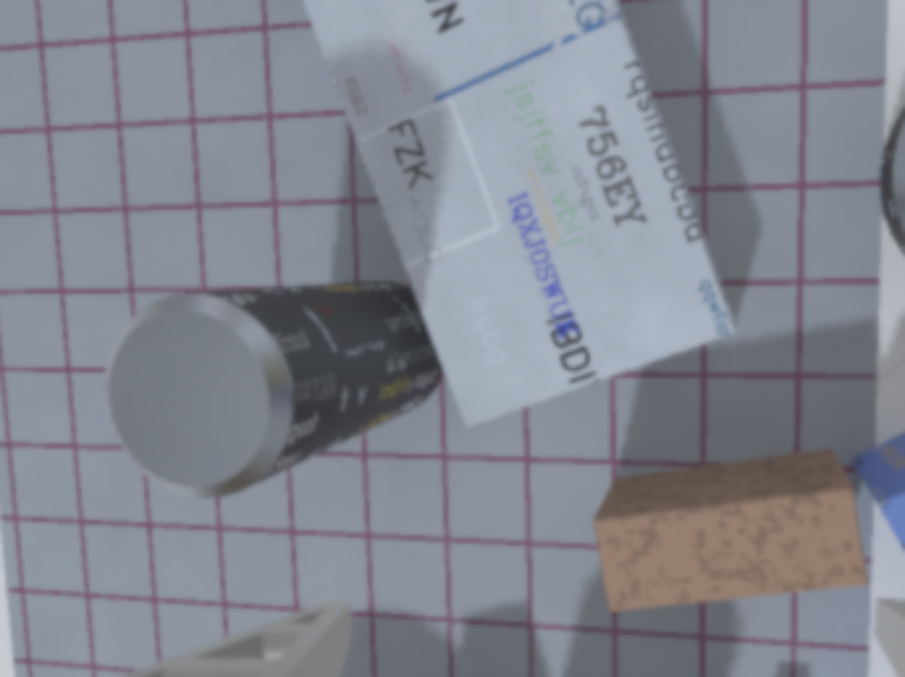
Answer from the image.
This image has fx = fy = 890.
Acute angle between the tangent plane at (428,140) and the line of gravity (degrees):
90 degrees
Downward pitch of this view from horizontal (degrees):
72 degrees
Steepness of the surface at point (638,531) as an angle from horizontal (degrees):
1 degree
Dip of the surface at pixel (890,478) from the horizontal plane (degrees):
90 degrees
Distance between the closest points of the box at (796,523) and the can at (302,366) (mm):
77 millimetres
